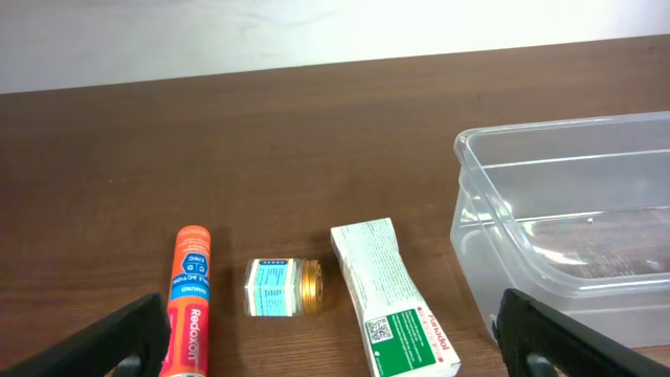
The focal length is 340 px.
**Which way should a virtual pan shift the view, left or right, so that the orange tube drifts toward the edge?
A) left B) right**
B

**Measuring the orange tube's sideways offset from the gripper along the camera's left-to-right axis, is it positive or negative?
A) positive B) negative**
B

